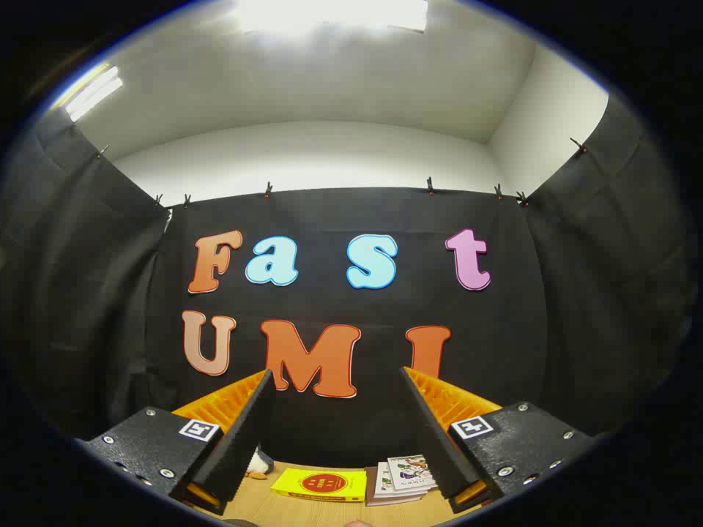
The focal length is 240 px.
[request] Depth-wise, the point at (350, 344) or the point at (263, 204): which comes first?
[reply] the point at (350, 344)
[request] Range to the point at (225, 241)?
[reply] 1.008 metres
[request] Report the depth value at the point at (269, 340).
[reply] 0.789 metres
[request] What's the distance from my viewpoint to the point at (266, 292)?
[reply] 0.875 metres
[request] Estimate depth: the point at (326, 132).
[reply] 2.030 metres
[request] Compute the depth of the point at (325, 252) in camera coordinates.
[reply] 0.918 metres
